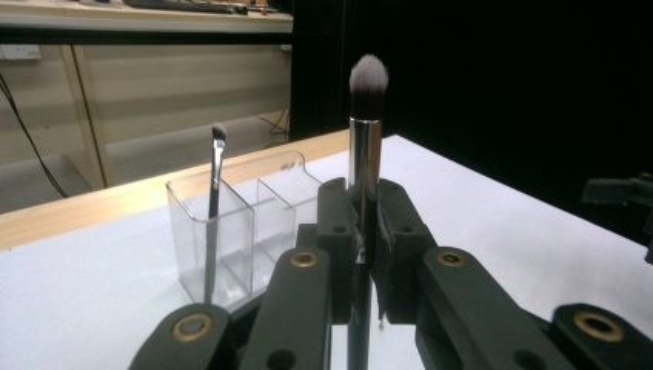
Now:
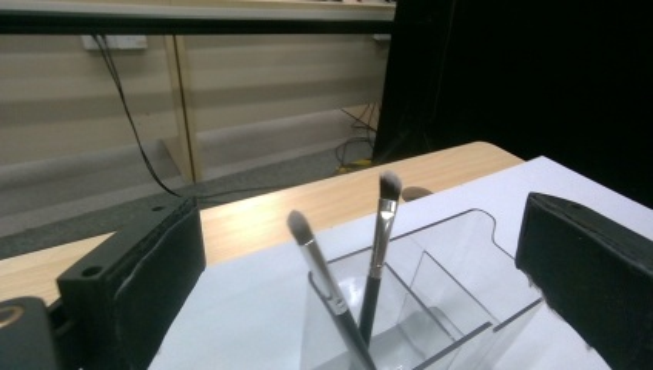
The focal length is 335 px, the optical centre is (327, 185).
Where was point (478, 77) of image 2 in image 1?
hidden
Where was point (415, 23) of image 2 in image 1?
[311, 35]
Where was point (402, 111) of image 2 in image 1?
[310, 114]
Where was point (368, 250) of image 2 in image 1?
[209, 172]
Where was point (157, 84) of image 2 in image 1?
[56, 95]
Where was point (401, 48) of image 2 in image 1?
[302, 57]
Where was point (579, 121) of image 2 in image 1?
[445, 112]
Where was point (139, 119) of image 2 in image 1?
[37, 133]
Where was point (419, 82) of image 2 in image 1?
[322, 87]
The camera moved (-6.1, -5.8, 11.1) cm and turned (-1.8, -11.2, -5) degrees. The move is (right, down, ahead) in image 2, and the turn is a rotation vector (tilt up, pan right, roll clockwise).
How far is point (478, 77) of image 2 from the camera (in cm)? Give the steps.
In image 1: hidden, so can't triangulate
Depth ≈ 118.7 cm
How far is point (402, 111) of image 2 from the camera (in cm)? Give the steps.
In image 1: (310, 114)
Lens distortion: small
With the camera's turn undone = (310, 114) rotated by (1.8, 11.2, 5) degrees = (383, 104)
Parallax in x = 383 − 402 = -19 px
Pixels from centre = 383 − 327 = 56 px
Depth = (focal length × move right − pixels from centre × move ahead) ÷ parallax = (335 × (-6.1) − 56 × 11.1) ÷ (-19) = (-2043.5 − 621.6) ÷ (-19) = -2665.1 ÷ (-19) = 140.3 cm
